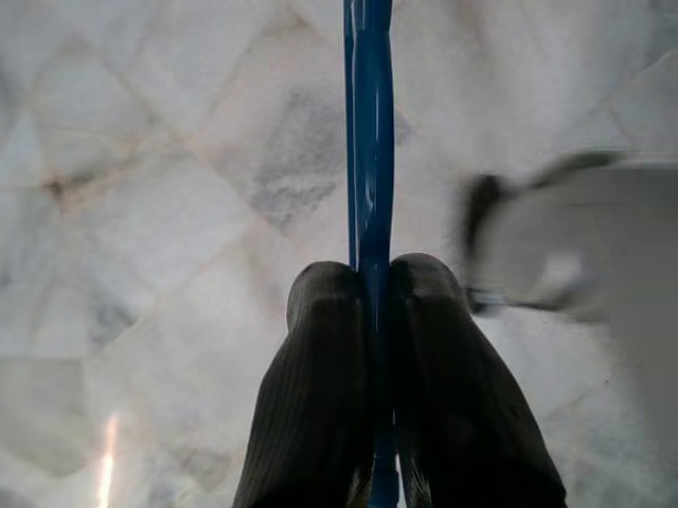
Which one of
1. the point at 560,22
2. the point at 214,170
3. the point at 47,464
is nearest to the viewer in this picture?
the point at 560,22

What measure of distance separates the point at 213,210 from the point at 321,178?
183 mm

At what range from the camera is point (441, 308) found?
7.3 cm

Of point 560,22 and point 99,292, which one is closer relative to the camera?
point 560,22

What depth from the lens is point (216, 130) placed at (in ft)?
2.168

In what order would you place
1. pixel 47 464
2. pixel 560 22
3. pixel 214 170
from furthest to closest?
pixel 47 464, pixel 214 170, pixel 560 22

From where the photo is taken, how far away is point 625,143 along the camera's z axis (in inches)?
22.20

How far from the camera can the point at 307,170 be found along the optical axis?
0.646 metres

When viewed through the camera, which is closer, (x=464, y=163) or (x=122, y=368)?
(x=464, y=163)

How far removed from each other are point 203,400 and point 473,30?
721mm

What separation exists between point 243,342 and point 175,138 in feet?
1.143

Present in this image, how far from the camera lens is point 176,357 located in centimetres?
74.9

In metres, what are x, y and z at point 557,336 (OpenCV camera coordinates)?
(0.300, 0.114, 0.595)

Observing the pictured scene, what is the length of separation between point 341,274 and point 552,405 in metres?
0.678

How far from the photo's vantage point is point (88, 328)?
0.771 m

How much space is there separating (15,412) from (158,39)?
77.2 cm

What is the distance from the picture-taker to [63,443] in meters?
0.834

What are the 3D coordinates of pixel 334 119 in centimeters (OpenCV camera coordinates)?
(-1.3, -19.8, 62.4)

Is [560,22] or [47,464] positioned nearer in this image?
[560,22]

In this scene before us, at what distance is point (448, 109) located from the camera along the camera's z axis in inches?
23.36

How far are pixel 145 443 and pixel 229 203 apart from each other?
1.578 feet

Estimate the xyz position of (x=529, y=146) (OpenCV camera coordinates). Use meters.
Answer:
(0.255, -0.148, 0.584)

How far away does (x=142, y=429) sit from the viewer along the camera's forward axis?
78.2 cm
